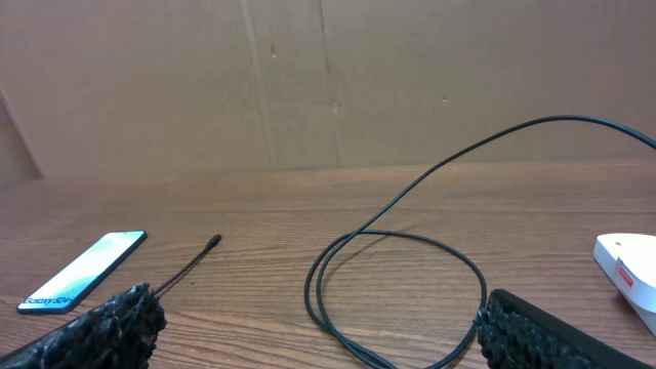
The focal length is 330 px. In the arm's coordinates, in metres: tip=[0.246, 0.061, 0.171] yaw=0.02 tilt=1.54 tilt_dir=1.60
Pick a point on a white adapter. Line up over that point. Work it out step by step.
White adapter: pixel (637, 271)
Where the gripper would land: below the image
Gap right in the image ≈ 0.226 m
Gap up in the image ≈ 0.136 m
Image right, in the arm's axes = (cos(yaw), sin(yaw)) = (cos(0.02), sin(0.02)) = (1.000, 0.020)
Image up, in the arm's axes = (-sin(yaw), cos(yaw)) = (-0.020, 1.000)
Move = gap right × image right + gap up × image up = 0.226 × (1.000, 0.020) + 0.136 × (-0.020, 1.000) = (0.223, 0.141) m
Goal = tip + move = (0.246, 0.061) + (0.223, 0.141) = (0.469, 0.202) m
Distance to move = √(0.223² + 0.141²) = 0.264 m
Lined up before the move (within 0.02 m)? 0.264 ≥ 0.02, so no
